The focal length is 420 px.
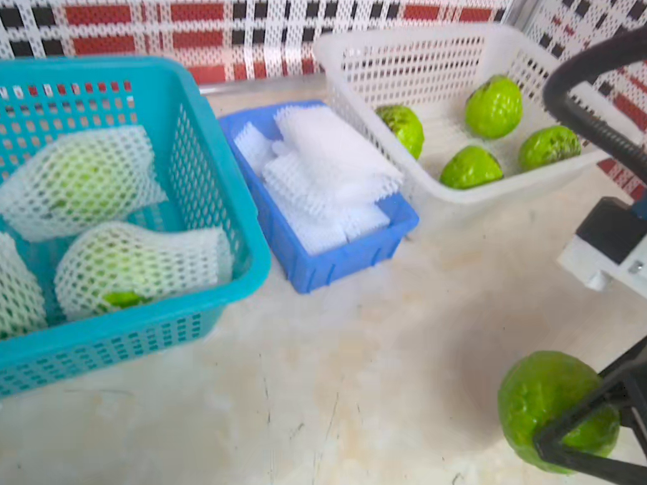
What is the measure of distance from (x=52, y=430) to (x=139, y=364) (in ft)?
0.225

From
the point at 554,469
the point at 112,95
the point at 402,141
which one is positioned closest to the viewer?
the point at 554,469

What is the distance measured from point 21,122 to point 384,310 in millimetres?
359

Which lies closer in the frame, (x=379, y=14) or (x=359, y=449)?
(x=359, y=449)

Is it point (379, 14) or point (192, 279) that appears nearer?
point (192, 279)

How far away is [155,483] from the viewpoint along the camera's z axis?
0.916 ft

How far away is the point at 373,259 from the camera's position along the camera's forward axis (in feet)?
1.391

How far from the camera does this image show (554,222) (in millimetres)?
545

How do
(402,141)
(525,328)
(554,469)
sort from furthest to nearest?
(402,141) > (525,328) > (554,469)

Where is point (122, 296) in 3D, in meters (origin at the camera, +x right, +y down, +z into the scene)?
(-0.137, 0.036, 0.289)

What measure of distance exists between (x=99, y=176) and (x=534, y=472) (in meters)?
0.428

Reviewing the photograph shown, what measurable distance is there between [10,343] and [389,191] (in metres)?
0.288

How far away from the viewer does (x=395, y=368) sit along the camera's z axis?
370 mm

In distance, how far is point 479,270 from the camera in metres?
0.466

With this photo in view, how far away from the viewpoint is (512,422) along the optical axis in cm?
27.8

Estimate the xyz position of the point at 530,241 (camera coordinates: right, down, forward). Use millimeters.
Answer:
(255, 1, 515)

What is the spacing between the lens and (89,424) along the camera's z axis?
29.5cm

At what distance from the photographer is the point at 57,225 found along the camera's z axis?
353 millimetres

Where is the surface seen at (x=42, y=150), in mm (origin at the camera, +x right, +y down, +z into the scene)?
(-231, -69, 356)

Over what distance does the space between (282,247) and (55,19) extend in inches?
14.26

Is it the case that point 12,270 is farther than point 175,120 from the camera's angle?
No

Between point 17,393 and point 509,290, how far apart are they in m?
0.453

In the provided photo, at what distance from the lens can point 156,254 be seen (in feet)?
0.961
